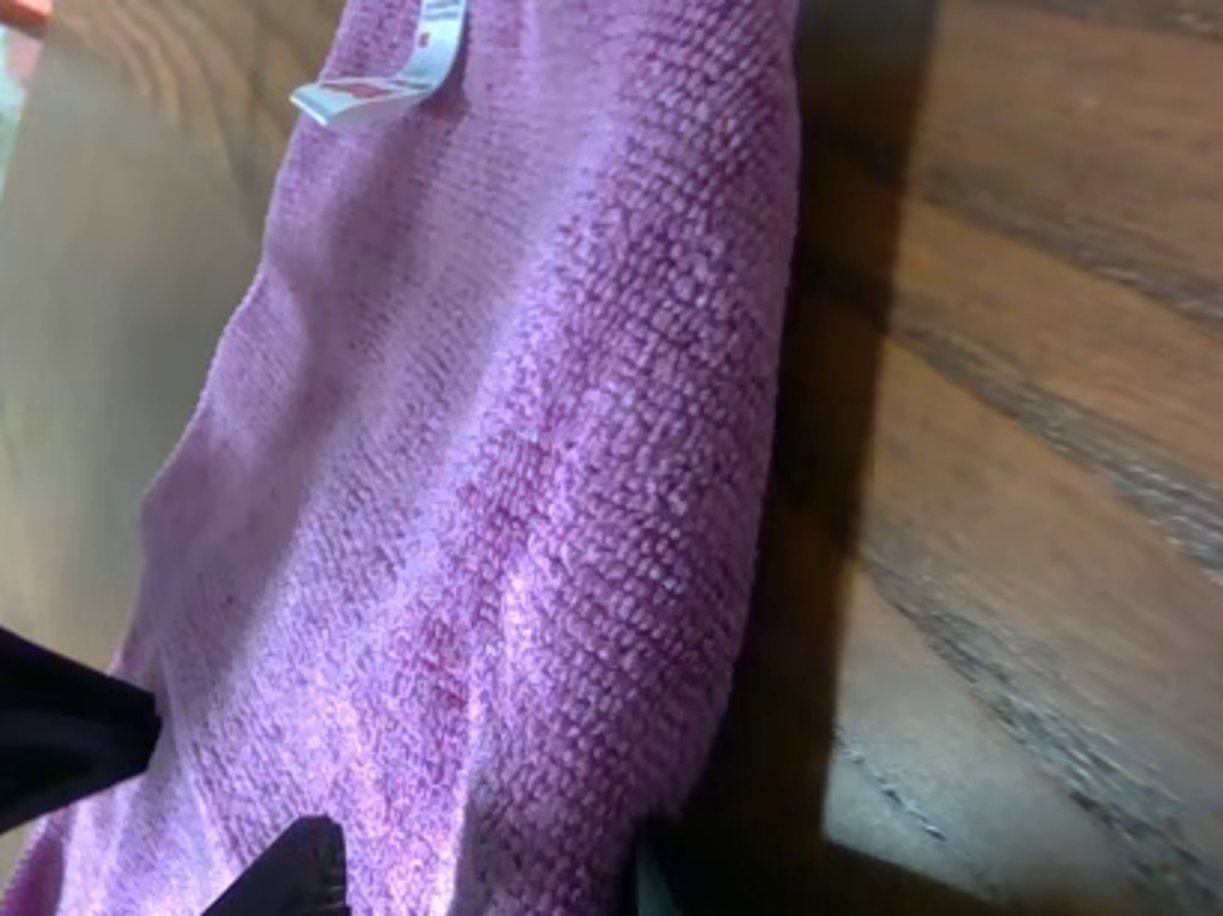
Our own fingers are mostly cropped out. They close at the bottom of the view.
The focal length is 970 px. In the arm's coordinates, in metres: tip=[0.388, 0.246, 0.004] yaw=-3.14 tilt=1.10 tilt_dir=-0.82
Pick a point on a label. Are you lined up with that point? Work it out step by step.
Label: at (350, 102)
Where the gripper would land if lowered vertically: (481, 887)
Offset right in the image ≈ -0.051 m
Offset up in the image ≈ 0.130 m
Image right, in the arm's axes = (cos(yaw), sin(yaw)) = (cos(-3.14), sin(-3.14)) = (-1.000, -0.002)
Image up, in the arm's axes = (-sin(yaw), cos(yaw)) = (0.002, -1.000)
Move = offset right * image right + offset up * image up = -0.051 * (-1.000, -0.002) + 0.130 * (0.002, -1.000) = (0.051, -0.130) m
New position = tip + move = (0.388, 0.246) + (0.051, -0.130) = (0.439, 0.116) m
Distance to move = sqrt(0.051^2 + (-0.130)^2) = 0.140 m
Lined up (within 0.02 m)? 0.140 >= 0.02, so no
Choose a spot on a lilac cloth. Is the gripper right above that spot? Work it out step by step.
Lilac cloth: at (448, 517)
Where the gripper would land if lowered vertically: (481, 887)
Offset right in the image ≈ -0.015 m
Offset up in the image ≈ 0.043 m
Image right, in the arm's axes = (cos(yaw), sin(yaw)) = (cos(-3.14), sin(-3.14)) = (-1.000, -0.002)
Image up, in the arm's axes = (-sin(yaw), cos(yaw)) = (0.002, -1.000)
Move = offset right * image right + offset up * image up = -0.015 * (-1.000, -0.002) + 0.043 * (0.002, -1.000) = (0.015, -0.043) m
New position = tip + move = (0.388, 0.246) + (0.015, -0.043) = (0.403, 0.203) m
Distance to move = sqrt(0.015^2 + (-0.043)^2) = 0.046 m
Lined up (within 0.02 m)? 0.046 >= 0.02, so no
